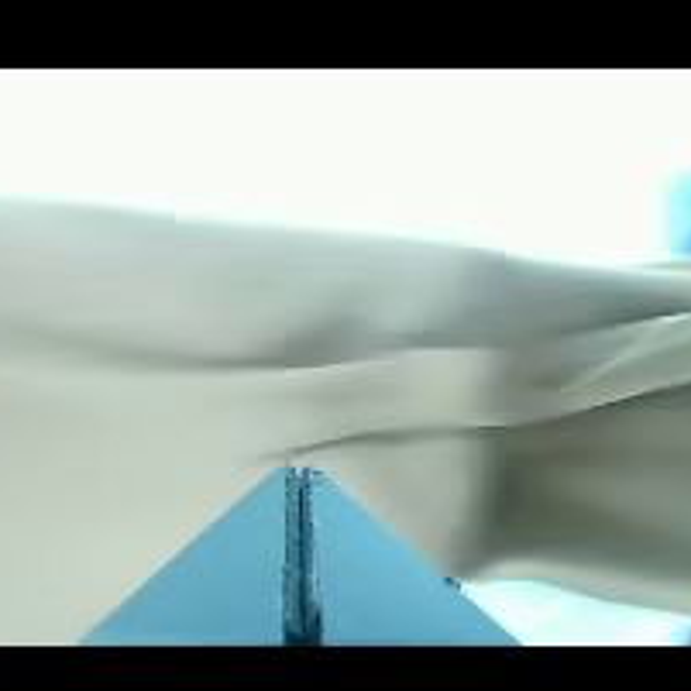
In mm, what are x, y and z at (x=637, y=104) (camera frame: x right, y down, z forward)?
(166, -137, 480)

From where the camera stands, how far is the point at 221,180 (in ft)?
1.039

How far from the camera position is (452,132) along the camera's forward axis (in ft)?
1.282

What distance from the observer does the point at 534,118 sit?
0.425 m

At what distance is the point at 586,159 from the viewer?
0.456m

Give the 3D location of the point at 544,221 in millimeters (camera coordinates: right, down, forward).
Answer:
(105, -65, 440)

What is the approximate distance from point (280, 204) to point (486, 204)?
4.82 inches

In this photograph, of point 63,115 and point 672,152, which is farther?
point 672,152

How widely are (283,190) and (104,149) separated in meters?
0.077

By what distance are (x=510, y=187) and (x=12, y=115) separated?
246mm

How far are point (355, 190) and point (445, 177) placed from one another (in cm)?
5.5

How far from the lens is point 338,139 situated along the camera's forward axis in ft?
1.148

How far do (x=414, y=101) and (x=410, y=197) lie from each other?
0.042 metres

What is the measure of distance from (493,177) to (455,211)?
0.031m

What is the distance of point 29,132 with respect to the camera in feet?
0.883

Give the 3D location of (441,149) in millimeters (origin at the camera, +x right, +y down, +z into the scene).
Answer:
(45, -91, 388)

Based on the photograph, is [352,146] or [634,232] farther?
[634,232]

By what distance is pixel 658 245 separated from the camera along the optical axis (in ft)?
1.678

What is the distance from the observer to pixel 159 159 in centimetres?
30.0

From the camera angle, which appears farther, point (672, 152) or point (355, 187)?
point (672, 152)

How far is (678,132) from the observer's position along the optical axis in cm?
51.0
